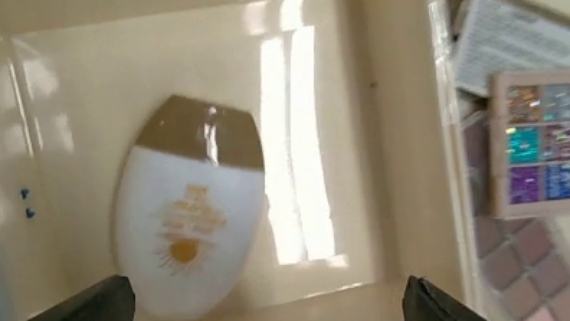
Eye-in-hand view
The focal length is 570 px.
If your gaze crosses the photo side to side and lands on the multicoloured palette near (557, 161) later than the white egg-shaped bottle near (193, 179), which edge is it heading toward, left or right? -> right
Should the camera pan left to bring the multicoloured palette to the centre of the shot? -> no
